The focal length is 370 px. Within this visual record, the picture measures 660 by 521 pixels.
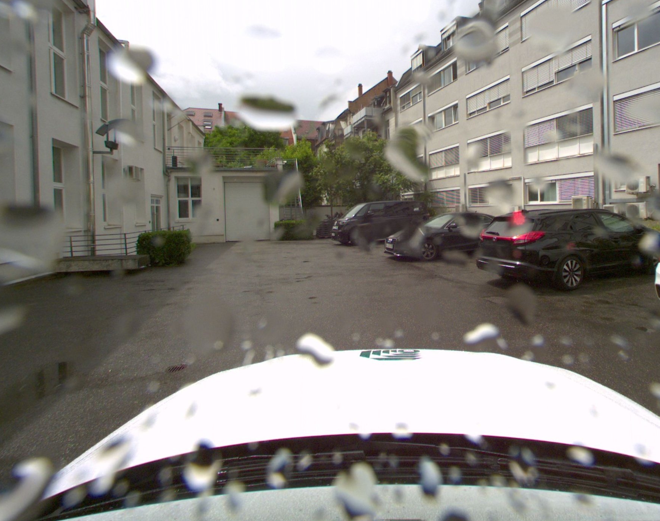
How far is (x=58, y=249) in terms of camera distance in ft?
36.0

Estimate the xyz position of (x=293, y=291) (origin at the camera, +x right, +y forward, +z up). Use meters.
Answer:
(-0.63, 7.19, -0.55)

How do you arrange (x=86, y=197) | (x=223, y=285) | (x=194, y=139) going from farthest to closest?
(x=194, y=139) → (x=86, y=197) → (x=223, y=285)

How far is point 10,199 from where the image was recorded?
917cm

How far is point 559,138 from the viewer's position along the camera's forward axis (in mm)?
16178

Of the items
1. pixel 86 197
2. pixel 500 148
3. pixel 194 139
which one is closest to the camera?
pixel 86 197

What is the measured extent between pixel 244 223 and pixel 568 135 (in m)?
17.9

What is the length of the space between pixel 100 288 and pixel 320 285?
14.5 ft

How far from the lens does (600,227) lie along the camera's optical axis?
6214 mm

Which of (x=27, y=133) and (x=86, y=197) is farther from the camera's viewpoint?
(x=86, y=197)

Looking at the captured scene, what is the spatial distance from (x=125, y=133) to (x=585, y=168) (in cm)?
1963

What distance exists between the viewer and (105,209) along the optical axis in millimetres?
14613

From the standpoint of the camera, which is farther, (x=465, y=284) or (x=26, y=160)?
(x=26, y=160)

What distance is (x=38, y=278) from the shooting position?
9.81m

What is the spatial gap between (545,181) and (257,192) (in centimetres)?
1599

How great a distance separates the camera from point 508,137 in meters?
19.4

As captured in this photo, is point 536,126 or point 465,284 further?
point 536,126

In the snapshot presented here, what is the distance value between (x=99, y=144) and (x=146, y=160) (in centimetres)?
475

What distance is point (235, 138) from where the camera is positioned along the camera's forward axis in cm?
5050

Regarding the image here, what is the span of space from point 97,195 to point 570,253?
13.8 metres

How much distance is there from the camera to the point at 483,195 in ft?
72.8

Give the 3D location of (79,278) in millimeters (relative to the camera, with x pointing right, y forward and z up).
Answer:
(-5692, 9647, -338)

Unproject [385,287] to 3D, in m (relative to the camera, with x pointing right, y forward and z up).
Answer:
(1.11, 7.12, -0.51)
